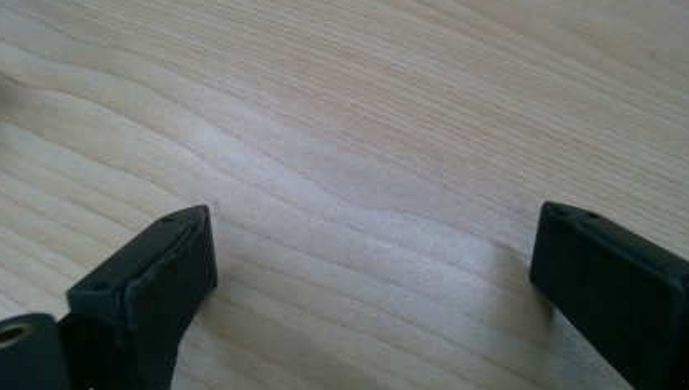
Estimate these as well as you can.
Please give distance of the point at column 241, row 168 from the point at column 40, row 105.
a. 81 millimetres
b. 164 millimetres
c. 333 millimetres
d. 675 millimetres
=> a
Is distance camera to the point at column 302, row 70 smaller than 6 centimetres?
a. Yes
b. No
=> b
